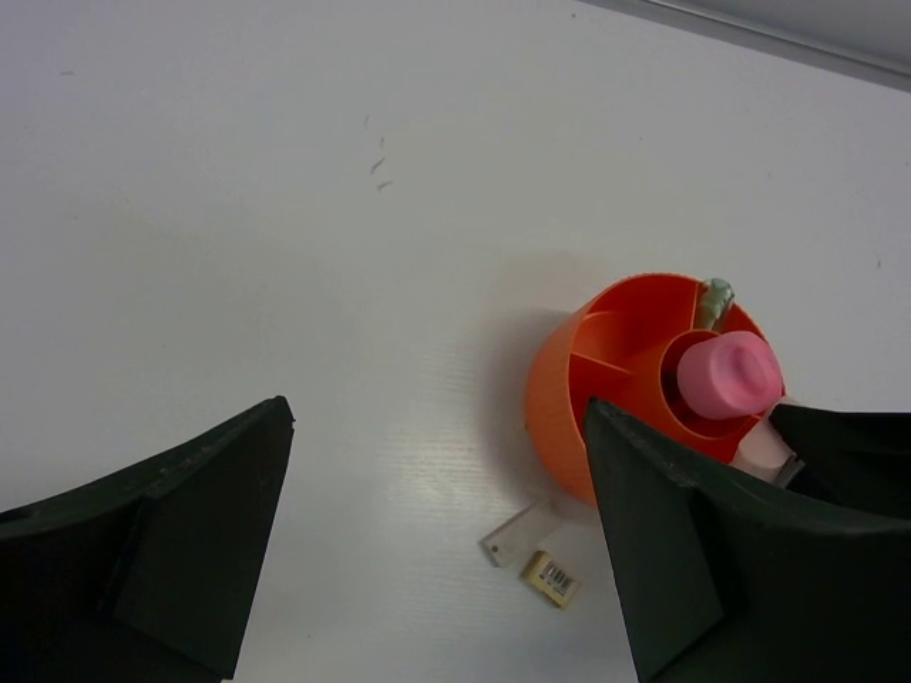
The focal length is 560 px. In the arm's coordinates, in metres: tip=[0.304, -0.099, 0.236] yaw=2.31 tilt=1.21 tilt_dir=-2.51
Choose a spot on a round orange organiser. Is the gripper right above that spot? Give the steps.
Round orange organiser: at (587, 359)
Where the gripper would land: (357, 482)
Offset right in the image ≈ 0.117 m
Offset up in the image ≈ 0.061 m
Image right, in the arm's axes = (cos(yaw), sin(yaw)) = (cos(2.31), sin(2.31)) = (-0.674, 0.739)
Image up, in the arm's axes = (-sin(yaw), cos(yaw)) = (-0.739, -0.674)
Move = offset right × image right + offset up × image up = 0.117 × (-0.674, 0.739) + 0.061 × (-0.739, -0.674) = (-0.124, 0.045) m
Goal = tip + move = (0.304, -0.099) + (-0.124, 0.045) = (0.180, -0.054) m
Distance to move = √((-0.124)² + 0.045²) = 0.132 m
Lined up (within 0.02 m)? 0.132 ≥ 0.02, so no
